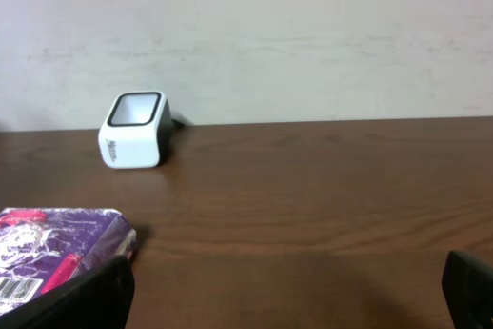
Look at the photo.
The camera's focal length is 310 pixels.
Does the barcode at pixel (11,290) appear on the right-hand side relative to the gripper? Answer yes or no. No
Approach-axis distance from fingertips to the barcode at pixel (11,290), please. 0.094 m
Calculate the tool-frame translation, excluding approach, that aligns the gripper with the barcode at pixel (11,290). 0.198 m to the left / 0.101 m down
